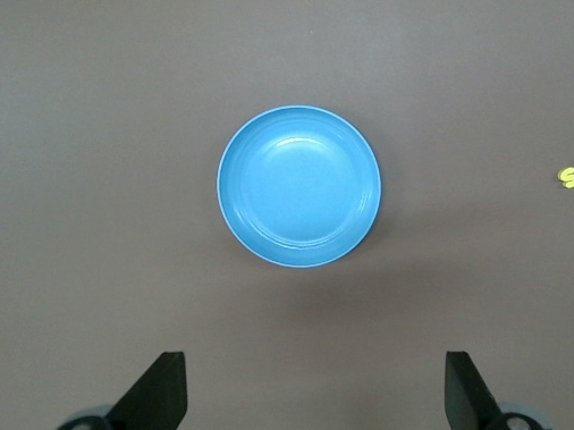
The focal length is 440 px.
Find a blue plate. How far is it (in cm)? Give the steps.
Position in the image: (300, 183)
Edge pixels: (218, 186), (380, 186)
Apparent size = 380 − 218 = 162 px
Real size ≈ 19.6 cm
Distance from the camera = focal length × real size ÷ apparent size = 440 × 19.6 ÷ 162 = 53.2 cm
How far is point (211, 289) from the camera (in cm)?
57.7
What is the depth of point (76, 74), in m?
0.54
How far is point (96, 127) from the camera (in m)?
0.55
